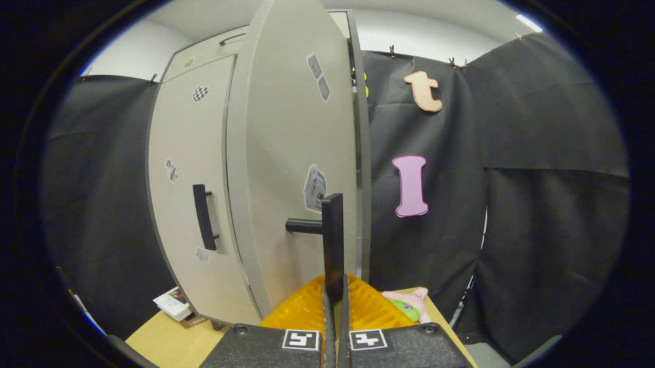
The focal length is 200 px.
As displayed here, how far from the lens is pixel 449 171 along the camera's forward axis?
84.3 cm

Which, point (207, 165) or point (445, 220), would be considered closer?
point (207, 165)

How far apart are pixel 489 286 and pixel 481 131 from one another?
0.970m

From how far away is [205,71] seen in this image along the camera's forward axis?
1.091ft

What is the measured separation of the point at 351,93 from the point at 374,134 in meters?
0.577

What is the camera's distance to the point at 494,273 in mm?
675

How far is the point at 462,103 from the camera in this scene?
2.693 feet

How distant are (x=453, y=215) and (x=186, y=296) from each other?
3.918 feet

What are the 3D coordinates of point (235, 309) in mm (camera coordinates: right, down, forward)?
(-254, 374, 390)

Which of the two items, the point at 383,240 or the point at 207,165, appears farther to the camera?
the point at 383,240

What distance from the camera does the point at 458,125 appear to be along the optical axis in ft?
2.744

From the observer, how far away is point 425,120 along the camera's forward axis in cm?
84.2

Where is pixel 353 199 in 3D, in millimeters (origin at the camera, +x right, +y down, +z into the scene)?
(42, 29, 315)

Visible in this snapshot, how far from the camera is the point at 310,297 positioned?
10.0 cm

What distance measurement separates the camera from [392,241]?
2.875 feet

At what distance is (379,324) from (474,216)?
108.7cm

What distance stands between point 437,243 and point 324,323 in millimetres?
1015

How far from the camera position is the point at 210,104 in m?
0.338

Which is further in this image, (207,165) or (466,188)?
(466,188)

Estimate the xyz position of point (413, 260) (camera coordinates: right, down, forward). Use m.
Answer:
(0.445, 0.444, 0.880)

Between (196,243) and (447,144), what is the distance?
1.081 m
